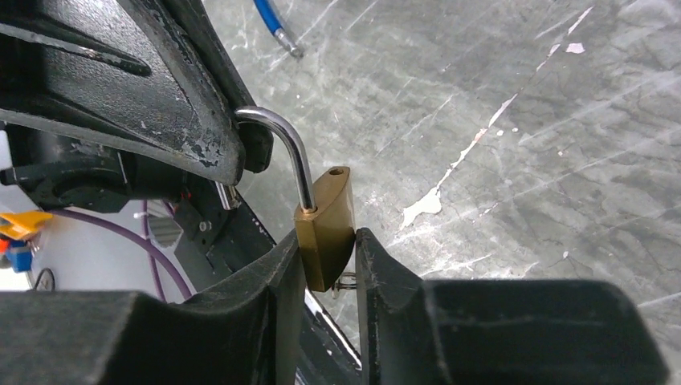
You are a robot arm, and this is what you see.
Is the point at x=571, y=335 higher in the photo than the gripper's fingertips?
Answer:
No
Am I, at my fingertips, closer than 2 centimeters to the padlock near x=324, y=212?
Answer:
No
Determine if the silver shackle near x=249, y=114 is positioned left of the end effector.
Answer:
Yes
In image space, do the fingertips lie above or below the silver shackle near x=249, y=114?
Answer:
Below
